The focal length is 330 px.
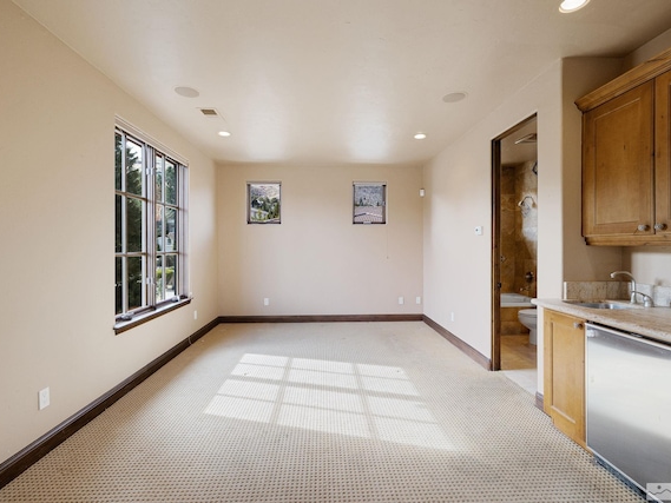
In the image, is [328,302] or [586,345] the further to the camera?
[328,302]

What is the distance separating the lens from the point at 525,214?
5454 millimetres

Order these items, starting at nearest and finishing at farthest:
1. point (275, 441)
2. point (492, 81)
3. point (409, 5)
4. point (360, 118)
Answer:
point (409, 5)
point (275, 441)
point (492, 81)
point (360, 118)

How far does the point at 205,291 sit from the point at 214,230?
3.31 feet

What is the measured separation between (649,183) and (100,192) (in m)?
3.74

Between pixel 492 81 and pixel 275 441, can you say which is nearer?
pixel 275 441

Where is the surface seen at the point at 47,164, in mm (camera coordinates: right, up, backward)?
(-1812, 549, -2125)

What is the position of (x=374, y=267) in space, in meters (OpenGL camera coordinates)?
(0.67, -0.28, -5.67)

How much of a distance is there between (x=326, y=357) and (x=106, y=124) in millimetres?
3075

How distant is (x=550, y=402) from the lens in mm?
2340

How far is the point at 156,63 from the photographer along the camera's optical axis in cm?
247

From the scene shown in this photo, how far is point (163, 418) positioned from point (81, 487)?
71cm

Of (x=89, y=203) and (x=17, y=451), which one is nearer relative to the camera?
(x=17, y=451)

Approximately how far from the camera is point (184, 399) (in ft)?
9.20

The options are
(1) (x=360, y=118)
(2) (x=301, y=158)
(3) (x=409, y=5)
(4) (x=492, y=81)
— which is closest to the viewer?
(3) (x=409, y=5)

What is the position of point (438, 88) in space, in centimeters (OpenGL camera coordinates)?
(88, 139, -284)

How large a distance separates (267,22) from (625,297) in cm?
306

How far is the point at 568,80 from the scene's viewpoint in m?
2.39

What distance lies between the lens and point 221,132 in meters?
3.96

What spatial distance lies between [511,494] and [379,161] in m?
4.57

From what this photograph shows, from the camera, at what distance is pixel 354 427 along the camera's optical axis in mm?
2365

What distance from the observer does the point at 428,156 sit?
5.04 m

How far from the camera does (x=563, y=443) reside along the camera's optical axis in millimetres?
2123
